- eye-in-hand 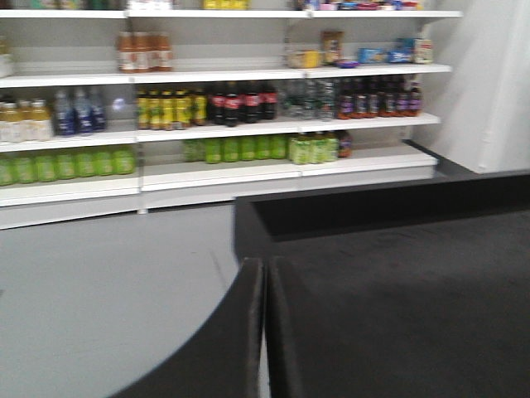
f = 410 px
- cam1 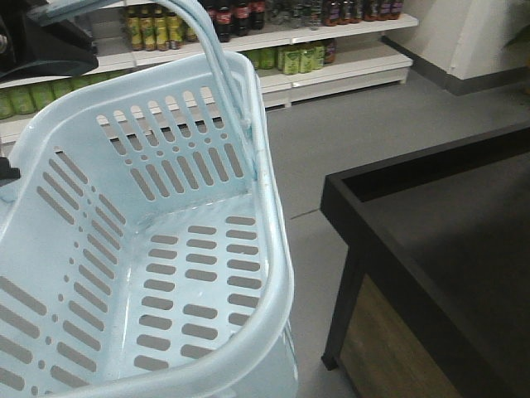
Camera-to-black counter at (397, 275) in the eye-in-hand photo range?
0.62 metres.
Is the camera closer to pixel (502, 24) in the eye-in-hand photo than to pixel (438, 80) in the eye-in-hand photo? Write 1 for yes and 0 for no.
1
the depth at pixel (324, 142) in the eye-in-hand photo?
2.45 metres.
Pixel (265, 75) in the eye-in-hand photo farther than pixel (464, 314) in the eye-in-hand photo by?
1.66 metres.
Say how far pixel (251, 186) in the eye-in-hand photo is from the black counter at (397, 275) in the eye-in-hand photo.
1.78 metres.
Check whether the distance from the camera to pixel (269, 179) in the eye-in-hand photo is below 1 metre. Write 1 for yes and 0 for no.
0
